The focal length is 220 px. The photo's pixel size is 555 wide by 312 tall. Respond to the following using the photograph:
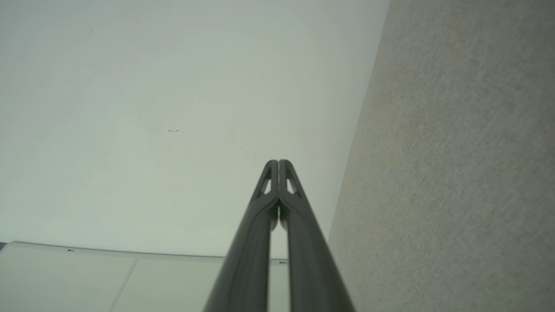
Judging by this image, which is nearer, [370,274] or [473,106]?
[473,106]

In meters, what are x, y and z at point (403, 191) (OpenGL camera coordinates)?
(0.135, -0.038, -0.229)

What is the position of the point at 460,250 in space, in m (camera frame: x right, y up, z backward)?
(0.140, -0.072, -0.158)

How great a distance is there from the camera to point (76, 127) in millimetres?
653

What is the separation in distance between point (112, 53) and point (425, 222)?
0.722 m

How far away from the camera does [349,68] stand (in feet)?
1.718

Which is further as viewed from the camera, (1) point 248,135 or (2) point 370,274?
(1) point 248,135

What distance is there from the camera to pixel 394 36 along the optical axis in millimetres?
251

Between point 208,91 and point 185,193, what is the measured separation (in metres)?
0.394

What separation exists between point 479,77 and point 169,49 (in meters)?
0.591

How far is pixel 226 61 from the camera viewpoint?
52.8 centimetres

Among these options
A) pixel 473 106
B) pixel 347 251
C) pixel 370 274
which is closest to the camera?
pixel 473 106

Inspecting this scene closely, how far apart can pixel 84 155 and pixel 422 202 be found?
954 mm

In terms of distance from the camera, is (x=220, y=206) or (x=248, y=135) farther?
(x=220, y=206)

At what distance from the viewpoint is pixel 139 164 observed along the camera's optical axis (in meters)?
0.716

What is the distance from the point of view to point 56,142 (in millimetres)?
690

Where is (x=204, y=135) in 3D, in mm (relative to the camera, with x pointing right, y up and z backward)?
(-225, 63, -657)

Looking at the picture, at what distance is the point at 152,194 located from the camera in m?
0.761

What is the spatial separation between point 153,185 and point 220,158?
0.881 feet

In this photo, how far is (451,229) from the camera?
166 mm

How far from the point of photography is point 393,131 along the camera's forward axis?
250 millimetres

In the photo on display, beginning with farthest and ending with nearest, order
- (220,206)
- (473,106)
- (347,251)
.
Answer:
(220,206), (347,251), (473,106)

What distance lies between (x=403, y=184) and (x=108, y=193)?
37.23 inches
